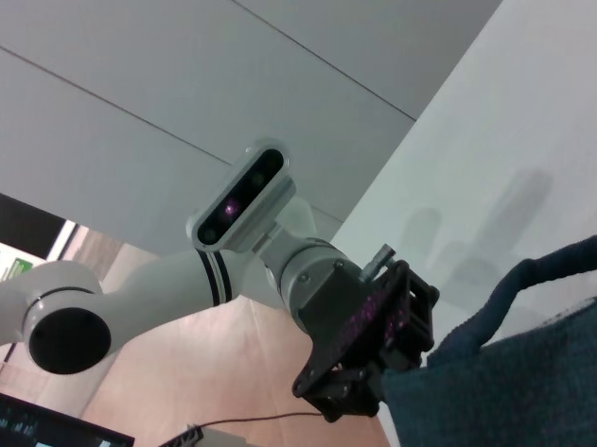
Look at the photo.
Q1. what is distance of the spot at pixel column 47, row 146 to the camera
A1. The depth is 1469 mm.

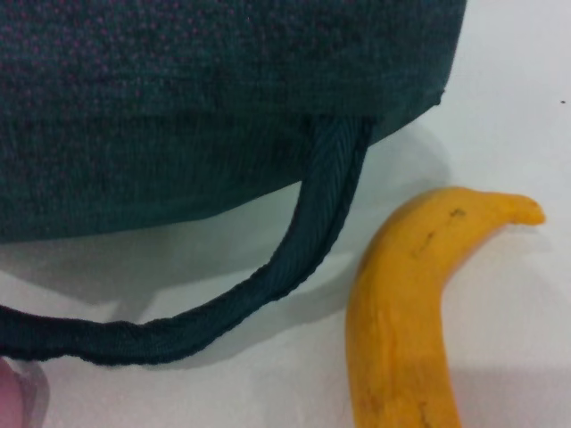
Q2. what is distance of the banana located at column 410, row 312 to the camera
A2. The depth is 208 mm.

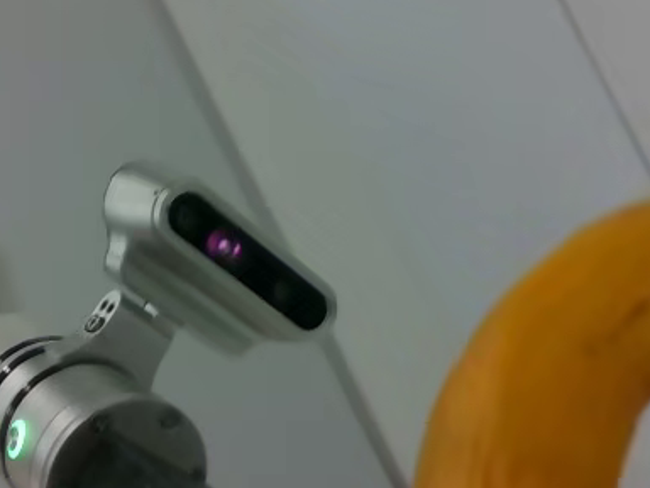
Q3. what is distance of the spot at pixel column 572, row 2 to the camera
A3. The depth is 604 mm.

